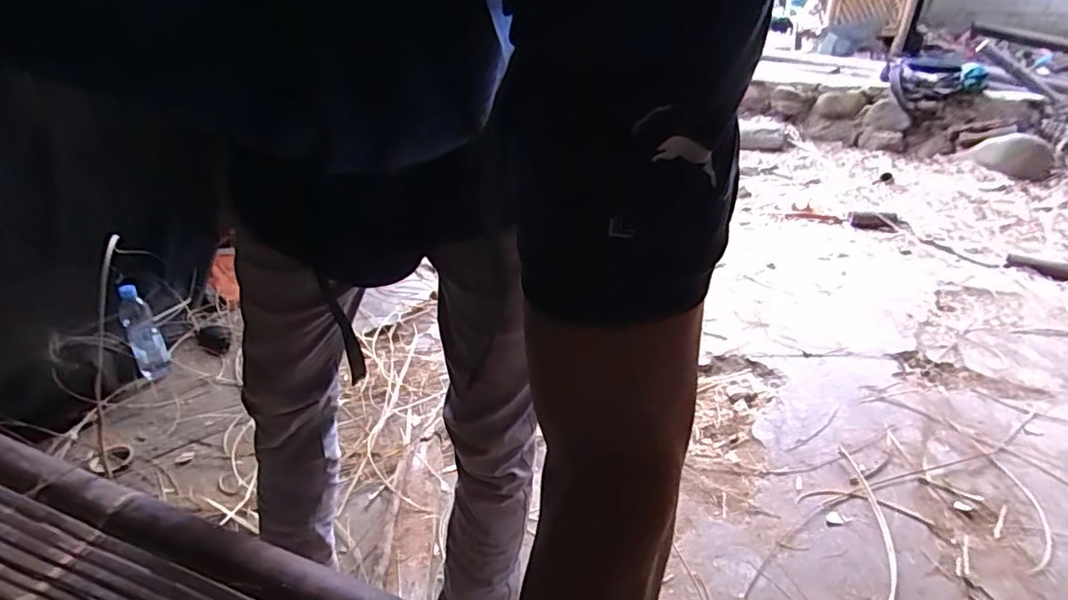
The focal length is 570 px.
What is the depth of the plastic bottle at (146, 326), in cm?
137.2
